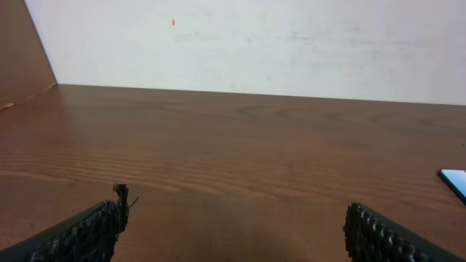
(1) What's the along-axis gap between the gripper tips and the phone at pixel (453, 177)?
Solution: The approach depth from the fingertips to the phone at pixel (453, 177) is about 212 millimeters.
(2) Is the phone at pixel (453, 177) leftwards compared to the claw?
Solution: no
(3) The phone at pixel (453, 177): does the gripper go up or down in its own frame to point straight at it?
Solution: To aim directly at the phone at pixel (453, 177), the end effector must shift, in its own frame, down.
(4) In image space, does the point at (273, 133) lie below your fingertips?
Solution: No.
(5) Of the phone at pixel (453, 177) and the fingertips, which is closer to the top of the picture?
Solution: The phone at pixel (453, 177) is closer to the top edge than the fingertips.
